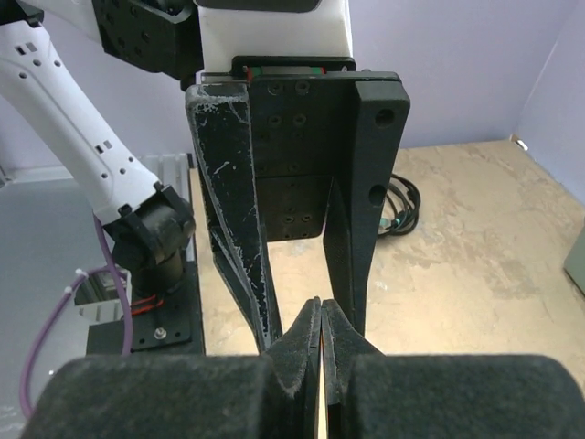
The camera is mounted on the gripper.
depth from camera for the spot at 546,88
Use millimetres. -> 798 mm
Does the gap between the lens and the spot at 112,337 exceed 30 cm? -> yes
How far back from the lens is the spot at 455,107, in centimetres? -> 81.8 cm
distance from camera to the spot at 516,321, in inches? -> 20.5 in
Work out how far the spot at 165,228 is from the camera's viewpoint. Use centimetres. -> 45.3 cm
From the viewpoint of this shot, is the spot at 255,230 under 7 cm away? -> no
